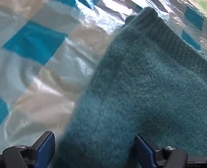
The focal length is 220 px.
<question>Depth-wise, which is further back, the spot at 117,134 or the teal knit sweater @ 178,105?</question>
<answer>teal knit sweater @ 178,105</answer>
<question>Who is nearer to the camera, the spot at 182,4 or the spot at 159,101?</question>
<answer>spot at 159,101</answer>
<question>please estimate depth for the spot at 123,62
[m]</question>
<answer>0.217</answer>
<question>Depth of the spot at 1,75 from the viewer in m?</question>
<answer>0.185</answer>
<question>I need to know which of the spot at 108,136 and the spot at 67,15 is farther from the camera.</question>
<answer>spot at 67,15</answer>
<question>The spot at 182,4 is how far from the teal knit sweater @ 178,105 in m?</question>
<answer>0.359</answer>
